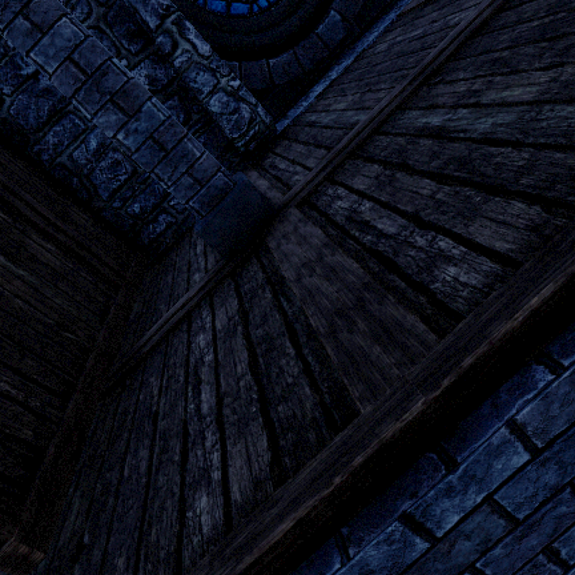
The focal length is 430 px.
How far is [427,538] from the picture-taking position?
1149mm

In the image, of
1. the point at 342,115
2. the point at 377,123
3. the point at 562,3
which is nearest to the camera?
the point at 562,3

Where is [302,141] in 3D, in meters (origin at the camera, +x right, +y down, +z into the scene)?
(0.18, -1.52, 4.44)

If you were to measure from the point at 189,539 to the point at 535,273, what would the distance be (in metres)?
1.37

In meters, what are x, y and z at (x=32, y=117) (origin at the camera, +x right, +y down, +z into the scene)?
(-2.92, -1.96, 5.14)

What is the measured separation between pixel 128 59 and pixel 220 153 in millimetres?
1439

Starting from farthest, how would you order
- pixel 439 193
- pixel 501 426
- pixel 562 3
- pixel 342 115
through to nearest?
pixel 342 115 → pixel 562 3 → pixel 439 193 → pixel 501 426

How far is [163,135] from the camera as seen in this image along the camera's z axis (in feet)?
9.51

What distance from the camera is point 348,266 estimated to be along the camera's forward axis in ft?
6.10

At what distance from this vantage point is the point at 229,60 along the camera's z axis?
627cm

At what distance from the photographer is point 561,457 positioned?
114cm

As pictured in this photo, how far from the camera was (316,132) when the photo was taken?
4.25 m

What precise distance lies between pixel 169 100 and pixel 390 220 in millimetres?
4348

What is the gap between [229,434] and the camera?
1709mm

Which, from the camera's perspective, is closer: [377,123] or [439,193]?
[439,193]

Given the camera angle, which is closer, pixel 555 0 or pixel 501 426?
pixel 501 426

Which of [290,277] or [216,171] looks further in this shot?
[216,171]

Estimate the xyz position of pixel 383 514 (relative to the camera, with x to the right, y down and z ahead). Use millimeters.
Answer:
(264, 610, 1130)

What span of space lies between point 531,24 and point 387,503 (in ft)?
8.46

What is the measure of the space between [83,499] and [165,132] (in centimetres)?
224

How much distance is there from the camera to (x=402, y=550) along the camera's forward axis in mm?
1145

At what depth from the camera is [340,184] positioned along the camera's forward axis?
2.80 meters

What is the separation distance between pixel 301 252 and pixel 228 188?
1.03 metres
